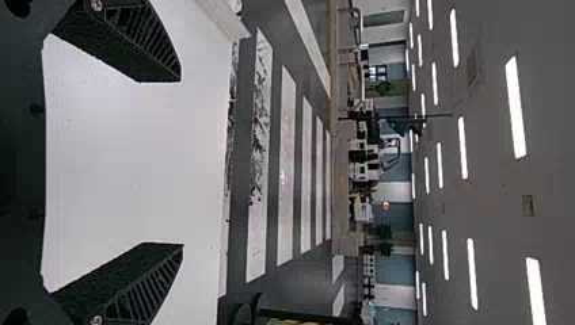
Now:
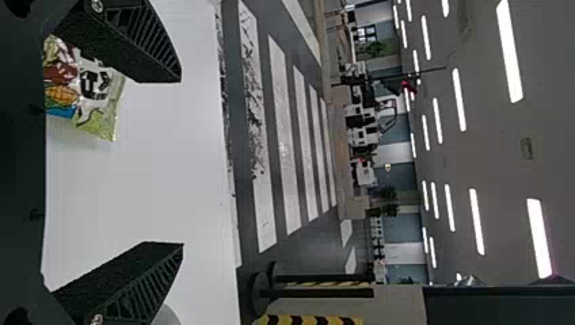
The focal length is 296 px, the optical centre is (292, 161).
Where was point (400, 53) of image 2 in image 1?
[408, 95]
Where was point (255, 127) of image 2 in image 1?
[258, 153]
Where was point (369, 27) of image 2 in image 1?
[380, 67]
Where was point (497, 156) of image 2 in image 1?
[497, 209]
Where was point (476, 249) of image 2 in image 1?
[470, 303]
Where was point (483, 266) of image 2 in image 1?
[476, 320]
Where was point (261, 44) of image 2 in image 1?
[274, 72]
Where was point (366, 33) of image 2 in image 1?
[377, 72]
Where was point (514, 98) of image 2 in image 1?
[518, 154]
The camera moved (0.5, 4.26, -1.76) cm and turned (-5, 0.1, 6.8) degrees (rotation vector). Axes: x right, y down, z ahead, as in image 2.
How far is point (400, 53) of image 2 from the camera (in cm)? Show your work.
In image 1: (408, 95)
Lens distortion: small
Corrected for the turn = (408, 95) rotated by (5, -0.1, -6.8) degrees = (400, 54)
Disparity in y = 54 - 53 = 1 px, too small to triangulate
Depth by eye ≈ 1242.7 cm
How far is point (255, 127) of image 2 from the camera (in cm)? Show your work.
In image 1: (258, 153)
Lens distortion: small
Corrected for the turn = (258, 153) rotated by (5, -0.1, -6.8) degrees = (255, 131)
Disparity in y = 131 - 127 = 4 px, too small to triangulate
Depth by eye ≈ 266.4 cm
